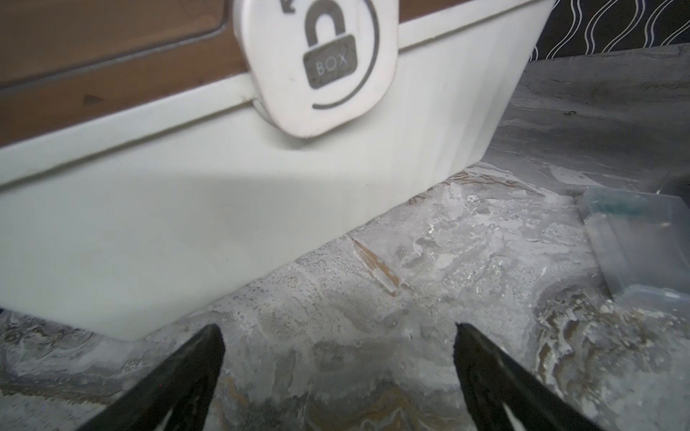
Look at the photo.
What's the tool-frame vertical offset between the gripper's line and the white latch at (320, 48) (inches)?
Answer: Estimate: 3.7 inches up.
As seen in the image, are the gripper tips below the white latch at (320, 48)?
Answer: Yes.
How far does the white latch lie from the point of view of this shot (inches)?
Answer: The white latch sits about 2.9 inches away.
